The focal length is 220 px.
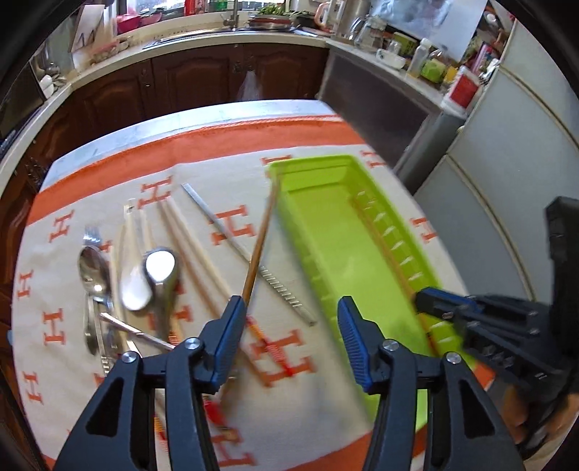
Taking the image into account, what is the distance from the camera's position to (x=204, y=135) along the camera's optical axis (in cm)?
31.4

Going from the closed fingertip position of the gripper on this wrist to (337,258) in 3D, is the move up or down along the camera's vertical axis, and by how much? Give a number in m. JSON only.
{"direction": "up", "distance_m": 0.021}

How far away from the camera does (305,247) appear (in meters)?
0.198

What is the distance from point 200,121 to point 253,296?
13.22 inches

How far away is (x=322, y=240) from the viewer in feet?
0.802

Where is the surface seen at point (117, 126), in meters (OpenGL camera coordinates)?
(-0.710, 0.497, -0.619)

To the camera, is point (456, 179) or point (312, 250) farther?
point (456, 179)

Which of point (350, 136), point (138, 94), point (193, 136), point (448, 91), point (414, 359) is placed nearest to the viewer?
point (414, 359)

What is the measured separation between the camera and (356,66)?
1.973 feet

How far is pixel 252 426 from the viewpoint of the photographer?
14.3 cm

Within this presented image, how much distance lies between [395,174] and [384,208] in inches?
20.09

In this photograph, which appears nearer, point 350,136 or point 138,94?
point 350,136

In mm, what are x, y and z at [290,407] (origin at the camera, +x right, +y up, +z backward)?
(2, -140, -157)

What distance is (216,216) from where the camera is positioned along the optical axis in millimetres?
241

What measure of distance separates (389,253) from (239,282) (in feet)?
0.561

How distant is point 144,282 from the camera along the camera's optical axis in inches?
7.31

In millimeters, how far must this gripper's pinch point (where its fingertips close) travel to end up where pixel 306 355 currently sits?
84

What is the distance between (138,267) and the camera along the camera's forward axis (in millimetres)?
195

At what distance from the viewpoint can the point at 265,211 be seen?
0.255m

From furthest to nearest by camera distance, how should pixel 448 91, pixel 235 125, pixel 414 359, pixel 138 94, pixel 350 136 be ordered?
1. pixel 138 94
2. pixel 448 91
3. pixel 350 136
4. pixel 235 125
5. pixel 414 359

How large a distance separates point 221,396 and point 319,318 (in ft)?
0.381

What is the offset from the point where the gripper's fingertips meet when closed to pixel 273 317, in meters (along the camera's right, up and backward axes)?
(-0.014, -0.031, -0.066)

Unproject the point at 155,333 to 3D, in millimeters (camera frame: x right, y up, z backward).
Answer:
(-124, -81, -169)

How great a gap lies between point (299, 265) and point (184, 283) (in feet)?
0.385

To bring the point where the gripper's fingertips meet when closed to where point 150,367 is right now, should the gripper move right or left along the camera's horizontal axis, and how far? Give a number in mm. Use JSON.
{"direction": "left", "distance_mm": 53}

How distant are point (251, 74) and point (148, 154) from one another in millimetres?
710

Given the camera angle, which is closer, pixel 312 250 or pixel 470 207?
pixel 312 250
